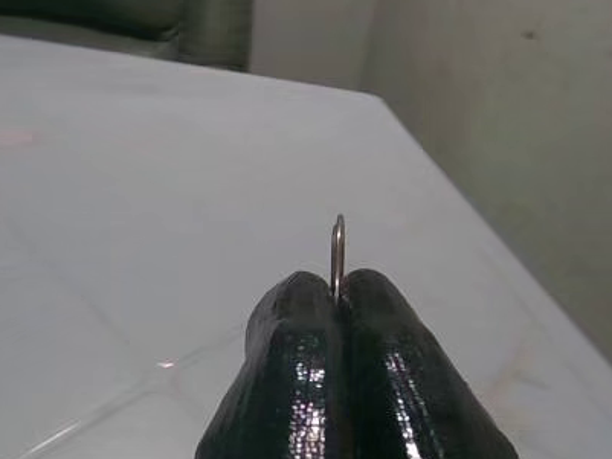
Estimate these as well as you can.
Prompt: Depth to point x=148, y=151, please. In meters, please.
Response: 0.48

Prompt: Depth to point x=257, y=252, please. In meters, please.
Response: 0.36

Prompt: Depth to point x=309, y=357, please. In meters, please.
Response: 0.07

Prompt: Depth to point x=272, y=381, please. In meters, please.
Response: 0.07

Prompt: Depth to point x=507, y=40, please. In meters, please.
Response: 0.97

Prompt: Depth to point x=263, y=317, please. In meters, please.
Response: 0.08

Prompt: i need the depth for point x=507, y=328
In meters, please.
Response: 0.33

